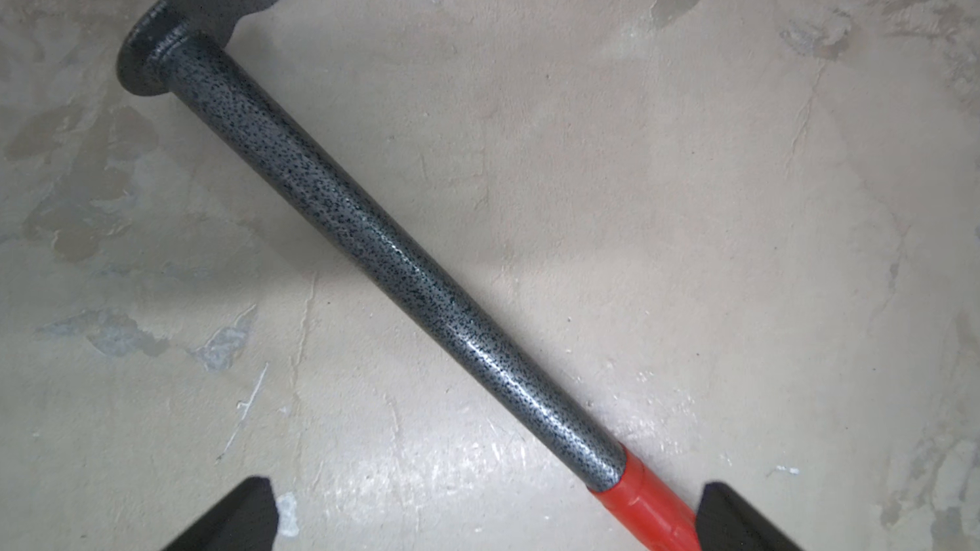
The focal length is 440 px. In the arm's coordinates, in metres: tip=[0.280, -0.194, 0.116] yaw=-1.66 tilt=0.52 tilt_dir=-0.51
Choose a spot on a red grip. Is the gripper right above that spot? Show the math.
Red grip: at (640, 501)
Where the gripper would land: (440, 379)
Error right in the image ~ 0.083 m
Error up in the image ~ -0.048 m
Image right, in the arm's axes = (cos(yaw), sin(yaw)) = (cos(-1.66), sin(-1.66)) = (-0.089, -0.996)
Image up, in the arm's axes = (-sin(yaw), cos(yaw)) = (0.996, -0.089)
Move = error right * image right + error up * image up = 0.083 * (-0.089, -0.996) + (-0.048) * (0.996, -0.089) = (-0.055, -0.078) m
Target = tip + move = (0.280, -0.194) + (-0.055, -0.078) = (0.225, -0.272) m
Length of the move = sqrt((-0.055)**2 + (-0.078)**2) = 0.095 m
Lined up (within 0.02 m)? 0.095 >= 0.02, so no
